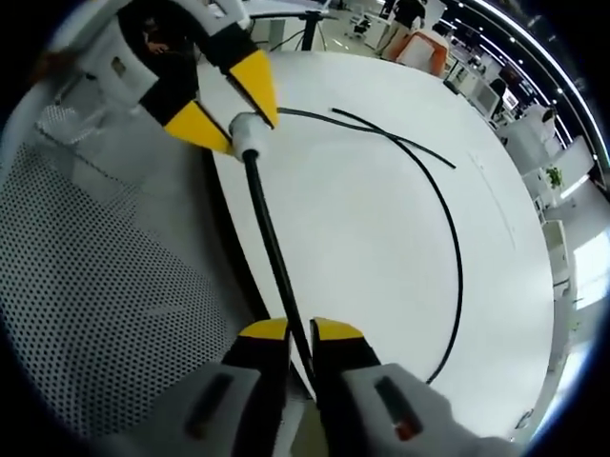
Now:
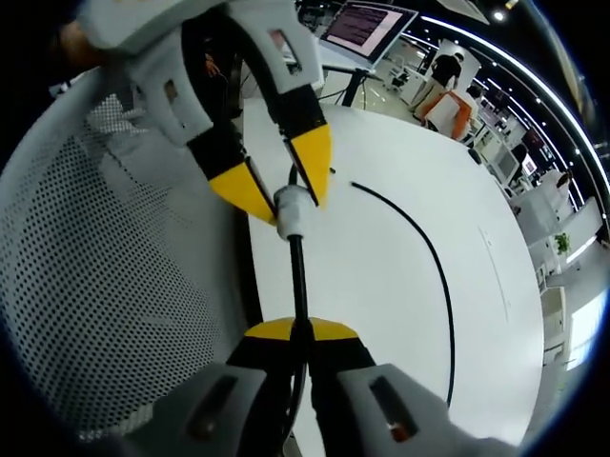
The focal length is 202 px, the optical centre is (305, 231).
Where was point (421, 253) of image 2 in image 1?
[415, 177]
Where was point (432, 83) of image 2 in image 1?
[396, 25]
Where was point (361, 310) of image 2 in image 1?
[360, 243]
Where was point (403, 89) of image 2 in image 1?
[367, 34]
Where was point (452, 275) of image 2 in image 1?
[450, 198]
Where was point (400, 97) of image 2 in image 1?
[365, 43]
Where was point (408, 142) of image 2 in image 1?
[377, 75]
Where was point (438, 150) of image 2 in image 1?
[412, 81]
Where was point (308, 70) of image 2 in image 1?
moved
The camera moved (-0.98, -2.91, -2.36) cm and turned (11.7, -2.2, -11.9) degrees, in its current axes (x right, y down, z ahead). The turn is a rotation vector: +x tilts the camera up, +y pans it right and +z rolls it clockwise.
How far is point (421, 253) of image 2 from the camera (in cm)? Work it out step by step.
In image 1: (415, 177)
Lens distortion: too large to triangulate
Depth ≈ 30.2 cm
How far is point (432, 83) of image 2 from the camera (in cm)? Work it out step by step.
In image 1: (396, 25)
Lens distortion: too large to triangulate
Depth ≈ 229.6 cm
